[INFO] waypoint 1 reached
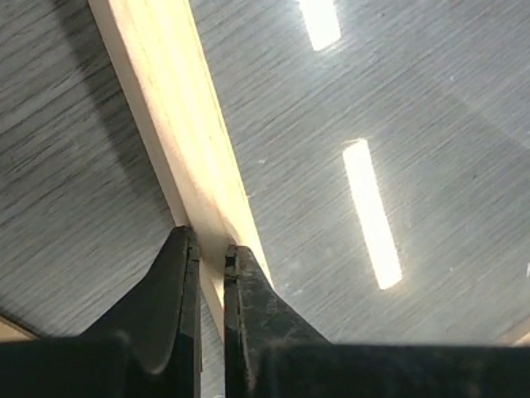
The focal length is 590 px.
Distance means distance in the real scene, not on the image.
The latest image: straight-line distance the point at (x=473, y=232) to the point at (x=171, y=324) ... 6.9 inches.
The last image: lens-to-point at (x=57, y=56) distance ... 5.0 inches.
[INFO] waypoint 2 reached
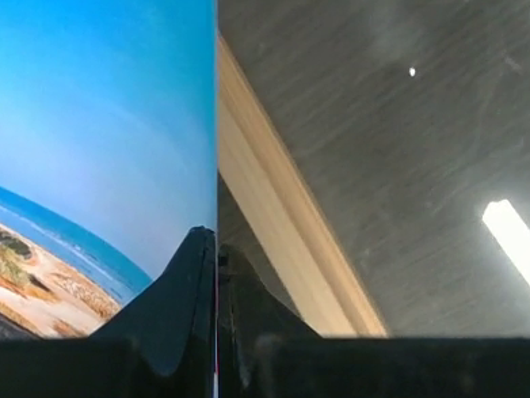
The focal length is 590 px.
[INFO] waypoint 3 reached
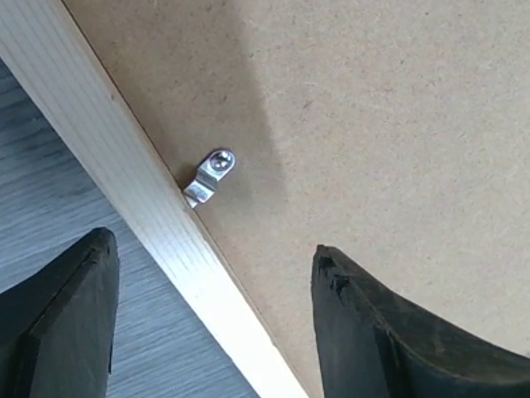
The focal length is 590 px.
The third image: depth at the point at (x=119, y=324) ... 7.6 inches.
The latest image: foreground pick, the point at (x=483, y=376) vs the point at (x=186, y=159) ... The point at (x=483, y=376).
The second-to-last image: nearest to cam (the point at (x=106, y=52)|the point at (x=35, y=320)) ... The point at (x=106, y=52).
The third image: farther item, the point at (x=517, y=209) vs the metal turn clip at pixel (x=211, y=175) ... The point at (x=517, y=209).
